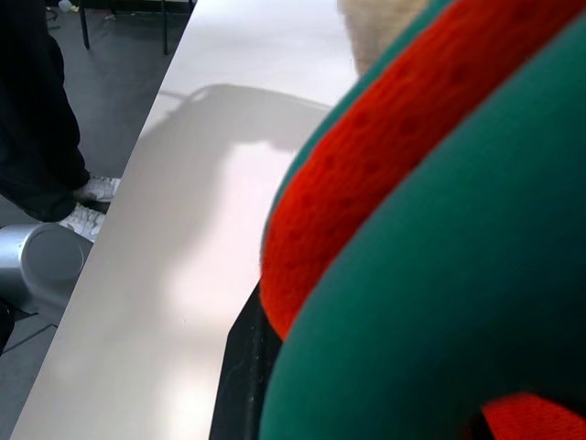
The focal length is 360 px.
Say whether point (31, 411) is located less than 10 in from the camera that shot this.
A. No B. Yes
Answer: B
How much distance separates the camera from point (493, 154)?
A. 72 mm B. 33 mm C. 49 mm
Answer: C
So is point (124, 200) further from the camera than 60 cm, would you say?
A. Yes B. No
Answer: B
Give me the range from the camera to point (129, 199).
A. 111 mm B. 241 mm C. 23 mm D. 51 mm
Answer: B
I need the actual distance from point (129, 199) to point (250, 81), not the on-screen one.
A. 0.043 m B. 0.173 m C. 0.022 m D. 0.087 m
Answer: B
